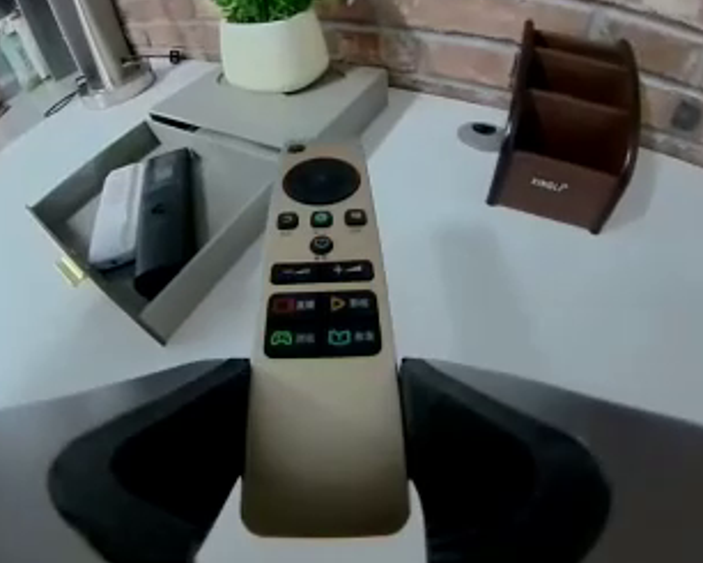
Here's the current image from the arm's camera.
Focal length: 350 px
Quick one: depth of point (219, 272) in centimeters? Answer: 26 cm
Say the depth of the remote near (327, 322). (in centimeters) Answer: 11 cm
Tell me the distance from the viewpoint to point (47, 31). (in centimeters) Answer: 55 cm
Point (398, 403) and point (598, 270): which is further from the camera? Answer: point (598, 270)
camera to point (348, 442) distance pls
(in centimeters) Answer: 10 cm
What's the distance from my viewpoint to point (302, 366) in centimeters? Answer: 10 cm
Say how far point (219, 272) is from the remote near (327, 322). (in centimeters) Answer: 19 cm
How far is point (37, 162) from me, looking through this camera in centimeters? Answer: 39 cm
